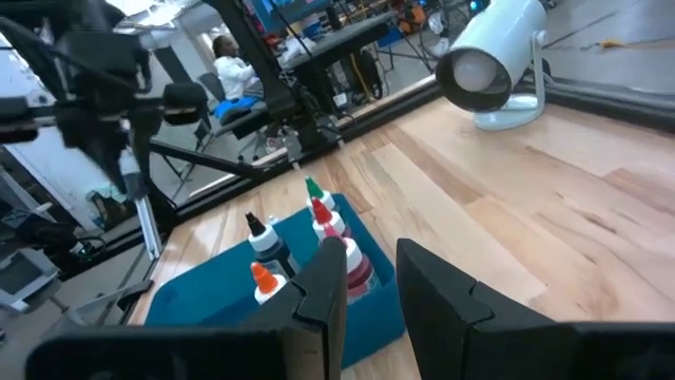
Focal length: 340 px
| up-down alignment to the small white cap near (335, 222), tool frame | down: 74 millimeters |
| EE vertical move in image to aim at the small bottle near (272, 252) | down |
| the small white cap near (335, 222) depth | 301 millimeters |
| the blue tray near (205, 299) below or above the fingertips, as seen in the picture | below |
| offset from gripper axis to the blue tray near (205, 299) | left: 179 millimeters / down: 220 millimeters |
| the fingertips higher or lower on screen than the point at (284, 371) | higher |
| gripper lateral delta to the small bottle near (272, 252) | left: 77 millimeters |
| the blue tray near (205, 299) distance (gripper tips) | 385 millimeters |
